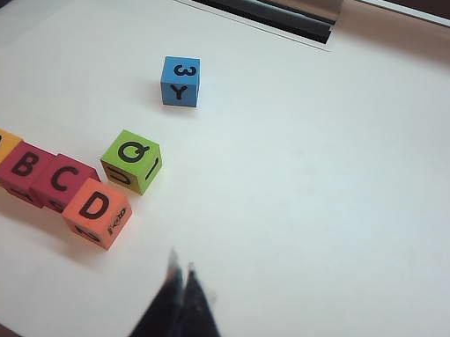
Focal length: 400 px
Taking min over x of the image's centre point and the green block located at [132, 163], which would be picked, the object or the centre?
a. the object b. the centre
a.
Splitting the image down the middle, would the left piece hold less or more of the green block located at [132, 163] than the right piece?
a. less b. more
b.
